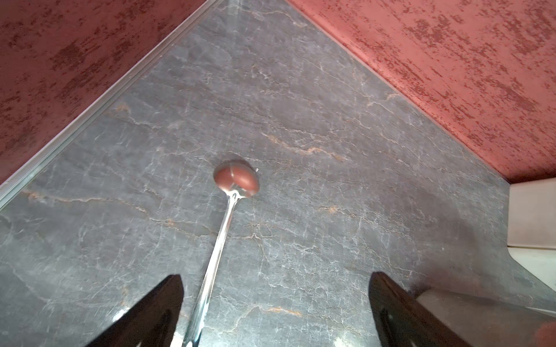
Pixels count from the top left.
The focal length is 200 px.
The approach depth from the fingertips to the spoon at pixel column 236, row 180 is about 7.5 in.
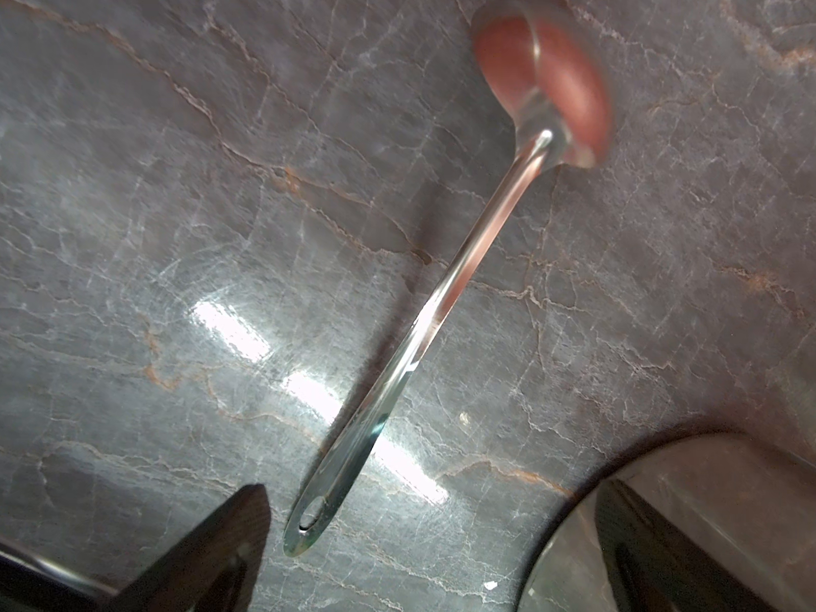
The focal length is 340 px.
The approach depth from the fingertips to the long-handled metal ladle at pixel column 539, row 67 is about 3.3 in.
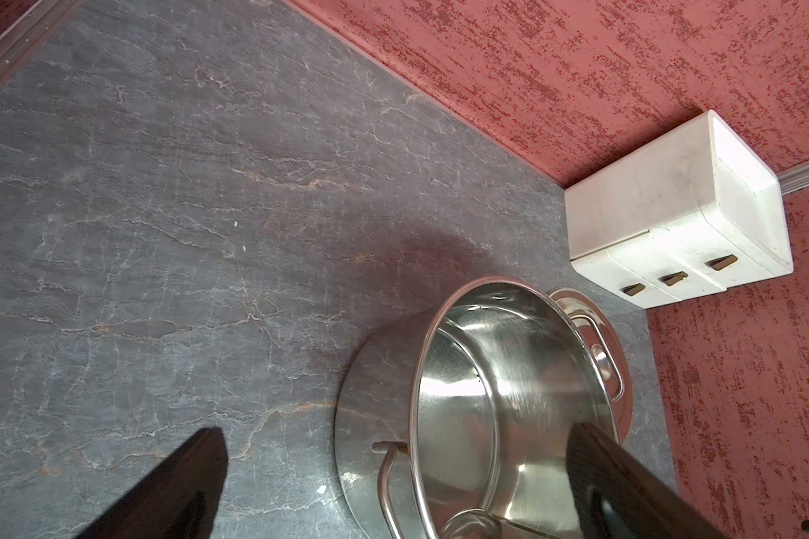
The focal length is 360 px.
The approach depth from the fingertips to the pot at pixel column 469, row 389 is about 11.5 in.
